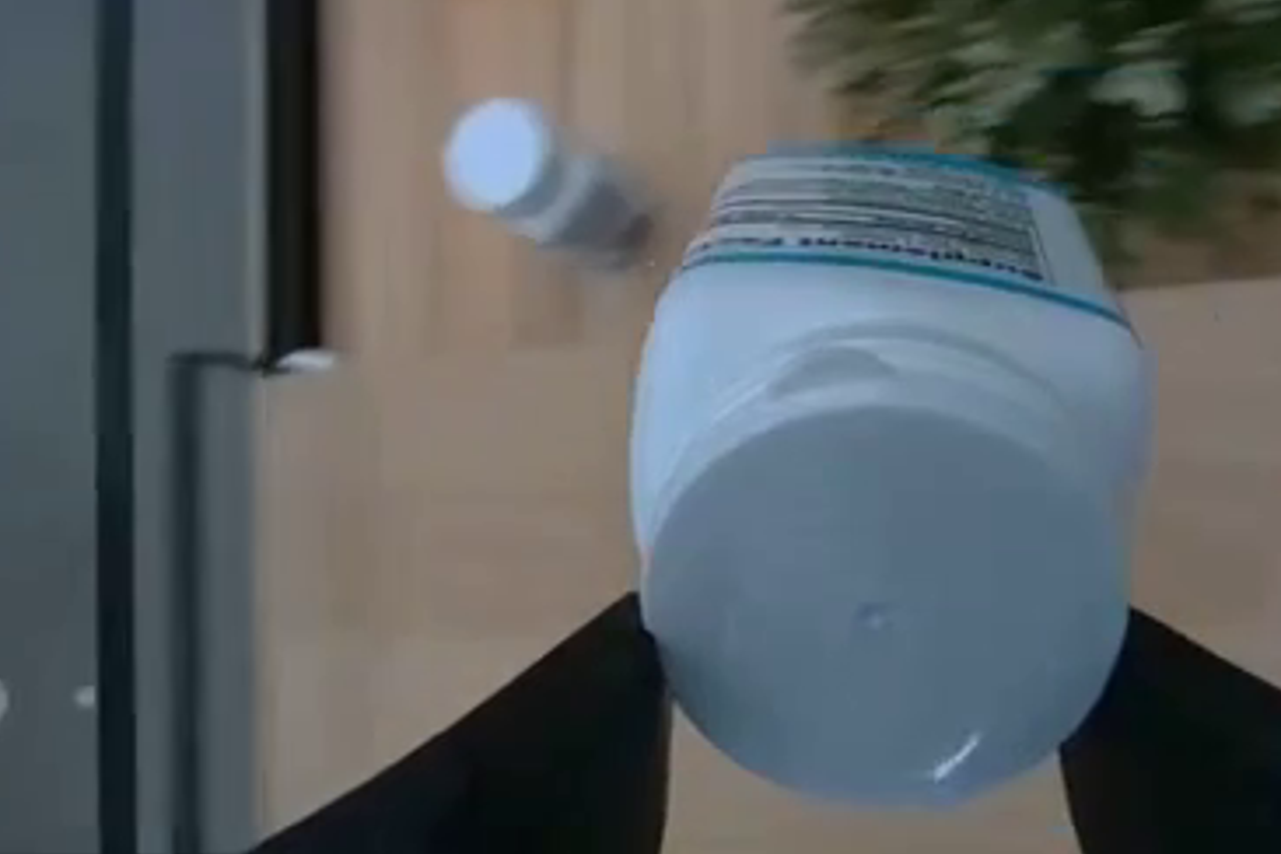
Prompt: If the photo were rotated 90 degrees clockwise, which would be further right: the round white cap near [498, 155] or the white bottle near [894, 390]?
Response: The round white cap

Prompt: Would sliding the round white cap near [498, 155] a little rightward in the image bring it nearer to the white bottle near [894, 390]?
Response: Yes

Prompt: Moving the round white cap near [498, 155] and the white bottle near [894, 390] only sideways so that one eclipses the other as seen from the camera, which gets eclipsed, the white bottle near [894, 390] or the round white cap near [498, 155]?
Response: The round white cap

Prompt: Would the white bottle near [894, 390] mostly fit inside a crop of the image's right half?
Response: Yes

